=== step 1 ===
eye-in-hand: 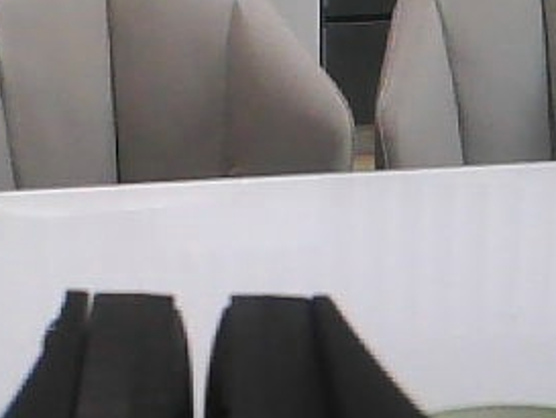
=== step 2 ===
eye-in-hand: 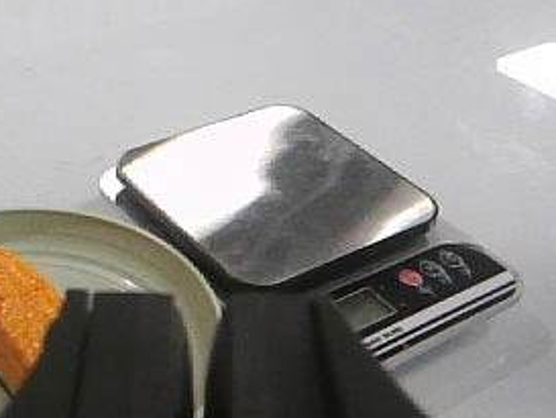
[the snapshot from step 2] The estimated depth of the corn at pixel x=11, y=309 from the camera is 440 millimeters.
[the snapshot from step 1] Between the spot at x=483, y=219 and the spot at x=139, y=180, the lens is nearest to the spot at x=483, y=219.
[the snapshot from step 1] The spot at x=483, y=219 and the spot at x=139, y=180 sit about 495 millimeters from each other.
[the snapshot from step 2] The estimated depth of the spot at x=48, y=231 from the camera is 528 millimeters.
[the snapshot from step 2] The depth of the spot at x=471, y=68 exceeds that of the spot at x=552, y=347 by 252 millimeters.
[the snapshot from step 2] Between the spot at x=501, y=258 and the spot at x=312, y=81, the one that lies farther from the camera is the spot at x=312, y=81.
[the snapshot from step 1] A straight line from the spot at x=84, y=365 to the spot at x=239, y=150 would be 1052 millimeters long.
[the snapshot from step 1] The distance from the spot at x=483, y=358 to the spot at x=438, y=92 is 641 millimeters.
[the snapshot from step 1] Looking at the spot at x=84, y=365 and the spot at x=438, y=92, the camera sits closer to the spot at x=84, y=365.
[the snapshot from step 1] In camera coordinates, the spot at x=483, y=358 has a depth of 587 millimeters.
